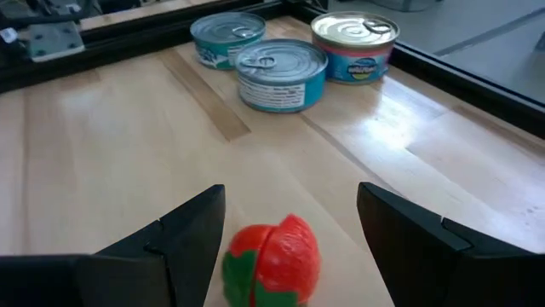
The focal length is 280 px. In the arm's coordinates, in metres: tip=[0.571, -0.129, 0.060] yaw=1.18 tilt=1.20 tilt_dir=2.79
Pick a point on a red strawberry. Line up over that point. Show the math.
Red strawberry: at (272, 261)
Where the gripper would land: (298, 235)
Gap right in the picture ≈ -0.011 m
Gap up in the picture ≈ -0.013 m
Picture right, in the arm's axes = (cos(yaw), sin(yaw)) = (cos(1.18), sin(1.18)) = (0.381, 0.925)
Picture up, in the arm's axes = (-sin(yaw), cos(yaw)) = (-0.925, 0.381)
Move = gap right × picture right + gap up × picture up = -0.011 × (0.381, 0.925) + (-0.013) × (-0.925, 0.381) = (0.008, -0.015) m
Target = tip + move = (0.571, -0.129) + (0.008, -0.015) = (0.579, -0.144) m
Distance to move = √(0.008² + (-0.015)²) = 0.017 m
Lined up before moving (within 0.02 m)? 0.017 < 0.02, so yes
